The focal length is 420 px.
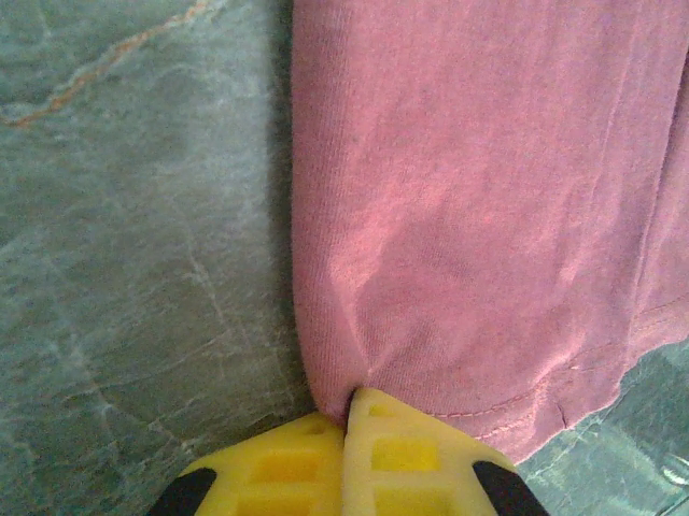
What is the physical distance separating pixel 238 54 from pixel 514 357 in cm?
9.9

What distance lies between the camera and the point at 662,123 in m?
0.12

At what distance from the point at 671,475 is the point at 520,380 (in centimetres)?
19.9

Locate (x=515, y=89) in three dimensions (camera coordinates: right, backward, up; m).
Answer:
(0.037, -0.090, 0.036)

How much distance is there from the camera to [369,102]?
71 mm

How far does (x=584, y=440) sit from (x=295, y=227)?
158 mm

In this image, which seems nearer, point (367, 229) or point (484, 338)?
point (367, 229)

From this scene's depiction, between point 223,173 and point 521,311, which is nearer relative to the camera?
point 223,173

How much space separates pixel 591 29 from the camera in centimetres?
9.6

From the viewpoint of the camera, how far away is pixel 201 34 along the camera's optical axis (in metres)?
0.06

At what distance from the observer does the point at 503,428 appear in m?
0.12

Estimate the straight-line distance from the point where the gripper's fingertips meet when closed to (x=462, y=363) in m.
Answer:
0.03

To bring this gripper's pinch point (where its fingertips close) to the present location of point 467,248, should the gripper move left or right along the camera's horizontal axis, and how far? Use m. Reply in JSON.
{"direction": "right", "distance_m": 0.028}

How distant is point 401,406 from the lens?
3.30 inches

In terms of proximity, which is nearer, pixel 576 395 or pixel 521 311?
pixel 521 311

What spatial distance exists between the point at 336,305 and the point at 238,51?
0.04m

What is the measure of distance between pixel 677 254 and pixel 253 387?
0.514ft

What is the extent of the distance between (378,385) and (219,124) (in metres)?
0.06

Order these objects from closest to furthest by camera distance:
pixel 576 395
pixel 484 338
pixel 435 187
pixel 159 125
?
pixel 159 125 → pixel 435 187 → pixel 484 338 → pixel 576 395

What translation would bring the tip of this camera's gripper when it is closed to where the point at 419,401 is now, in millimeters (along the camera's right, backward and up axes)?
(18, -6, 1)

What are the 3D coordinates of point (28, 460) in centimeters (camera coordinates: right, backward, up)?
(-4.8, -6.5, -3.1)

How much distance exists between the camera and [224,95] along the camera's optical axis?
6.3cm

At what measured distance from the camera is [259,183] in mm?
70

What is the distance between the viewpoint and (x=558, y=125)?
0.10 metres

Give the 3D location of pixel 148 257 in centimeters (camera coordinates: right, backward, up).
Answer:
(-2.9, -6.5, 0.0)

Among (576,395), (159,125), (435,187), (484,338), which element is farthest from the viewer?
(576,395)

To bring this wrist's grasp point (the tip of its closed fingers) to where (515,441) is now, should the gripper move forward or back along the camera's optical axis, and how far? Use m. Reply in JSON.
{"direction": "forward", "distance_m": 0.032}
